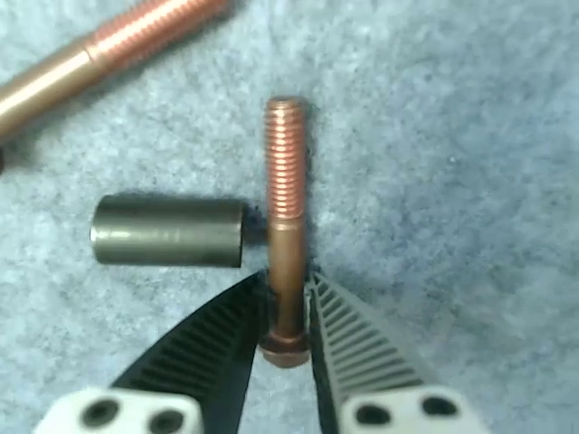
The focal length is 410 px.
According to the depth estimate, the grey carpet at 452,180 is 0.107 m from the camera.
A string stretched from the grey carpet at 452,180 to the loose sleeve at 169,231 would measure 0.073 m.
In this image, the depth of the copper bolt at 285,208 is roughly 0.100 m.
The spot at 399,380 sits 0.079 m from the camera.
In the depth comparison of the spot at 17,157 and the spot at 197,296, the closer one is the spot at 17,157.
